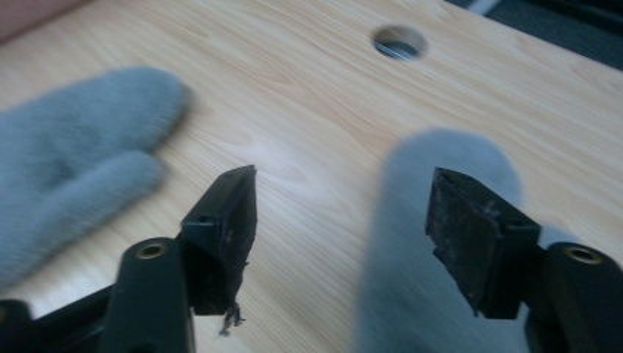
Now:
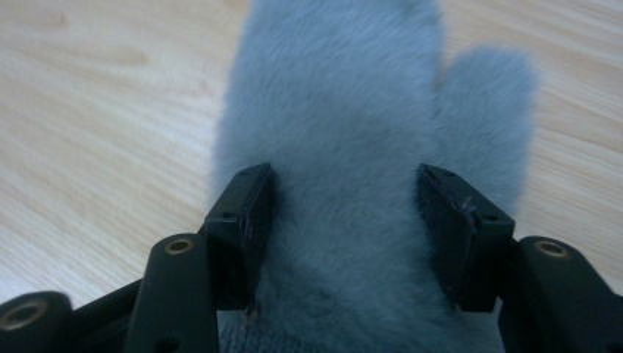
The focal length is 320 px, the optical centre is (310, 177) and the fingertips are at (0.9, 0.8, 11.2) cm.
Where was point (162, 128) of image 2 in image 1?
[316, 235]
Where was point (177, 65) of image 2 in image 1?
[326, 187]
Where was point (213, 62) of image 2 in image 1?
[351, 189]
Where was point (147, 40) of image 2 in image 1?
[307, 164]
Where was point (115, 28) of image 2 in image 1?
[285, 151]
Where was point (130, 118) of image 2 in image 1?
[293, 223]
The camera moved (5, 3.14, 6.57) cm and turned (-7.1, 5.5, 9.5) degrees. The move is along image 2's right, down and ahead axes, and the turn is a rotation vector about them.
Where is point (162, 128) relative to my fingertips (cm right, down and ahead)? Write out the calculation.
Match in image 1: (316, 235)
Lens distortion: small
Corrected for the turn = (316, 235) rotated by (7.1, -5.5, -9.5) degrees = (292, 196)
Disparity in x = 292 − 162 = 130 px
Pixels from centre = 292 − 310 = -18 px
Depth = (focal length × move right − pixels from centre × move ahead) ÷ disparity = (320 × 5 − (-18) × 6.57) ÷ 130 = (1600 − (-118.26)) ÷ 130 = 1718.26 ÷ 130 = 13.2 cm
Right of the camera = (x − centre x) × depth ÷ focal length = (162 − 310) × 13.2 ÷ 320 = -6.1 cm
Down from the camera = (y − centre y) × depth ÷ focal length = (128 − 177) × 13.2 ÷ 320 = -2.0 cm
Offset = (right, down, depth) − fingertips = (-6.1, -2.0, 13.2) − (0.9, 0.8, 11.2) = (-7.0, -2.8, 2.0) cm
Would the fingertips close on that exact spot? no
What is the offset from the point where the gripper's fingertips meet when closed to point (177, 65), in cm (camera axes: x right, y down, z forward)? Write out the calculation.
Match in image 1: (326, 187)
Lens distortion: small
Corrected for the turn = (326, 187) rotated by (7.1, -5.5, -9.5) degrees = (294, 147)
Disparity in x = 294 − 177 = 117 px
Pixels from centre = 294 − 310 = -16 px
Depth = (focal length × move right − pixels from centre × move ahead) ÷ disparity = (320 × 5 − (-16) × 6.57) ÷ 117 = (1600 − (-105.12)) ÷ 117 = 1705.12 ÷ 117 = 14.6 cm
Right of the camera = (x − centre x) × depth ÷ focal length = (177 − 310) × 14.6 ÷ 320 = -6.1 cm
Down from the camera = (y − centre y) × depth ÷ focal length = (65 − 177) × 14.6 ÷ 320 = -5.1 cm
Offset = (right, down, depth) − fingertips = (-6.1, -5.1, 14.6) − (0.9, 0.8, 11.2) = (-7.0, -5.9, 3.4) cm
Would the fingertips close on that exact spot? no
